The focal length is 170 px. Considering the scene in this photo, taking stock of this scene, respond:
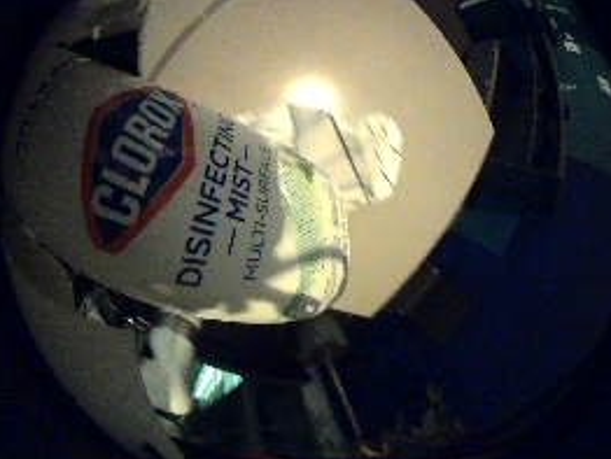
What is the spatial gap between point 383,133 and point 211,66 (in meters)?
0.329

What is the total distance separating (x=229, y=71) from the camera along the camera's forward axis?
208 mm

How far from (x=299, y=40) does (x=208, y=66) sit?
17.4 cm

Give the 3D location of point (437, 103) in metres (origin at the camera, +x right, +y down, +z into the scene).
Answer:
(0.338, -0.305, 0.293)

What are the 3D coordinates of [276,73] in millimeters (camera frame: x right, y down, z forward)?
(-57, -265, 225)

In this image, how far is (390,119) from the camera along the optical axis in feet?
0.824

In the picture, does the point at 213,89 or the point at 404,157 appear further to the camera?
the point at 404,157

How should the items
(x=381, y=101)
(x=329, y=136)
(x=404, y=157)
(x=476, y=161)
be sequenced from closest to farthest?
(x=329, y=136), (x=381, y=101), (x=404, y=157), (x=476, y=161)

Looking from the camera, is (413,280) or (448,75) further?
(413,280)

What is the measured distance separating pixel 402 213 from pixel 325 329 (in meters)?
1.494

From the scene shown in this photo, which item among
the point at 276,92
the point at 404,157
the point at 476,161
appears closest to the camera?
the point at 276,92

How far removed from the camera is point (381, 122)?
0.233 metres

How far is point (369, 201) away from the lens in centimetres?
29.1

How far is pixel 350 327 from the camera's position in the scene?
2009mm

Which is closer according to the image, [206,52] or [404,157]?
[206,52]

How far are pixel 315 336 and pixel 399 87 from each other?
1.701 m

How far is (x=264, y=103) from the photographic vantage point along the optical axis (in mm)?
247

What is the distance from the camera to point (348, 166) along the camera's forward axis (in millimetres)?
202

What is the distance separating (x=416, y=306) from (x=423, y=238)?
112.4 cm

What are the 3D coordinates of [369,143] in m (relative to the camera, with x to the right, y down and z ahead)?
(0.077, -0.101, 0.183)

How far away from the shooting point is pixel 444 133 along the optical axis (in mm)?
333

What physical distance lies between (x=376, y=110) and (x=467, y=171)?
0.407 meters

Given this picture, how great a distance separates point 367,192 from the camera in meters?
0.267
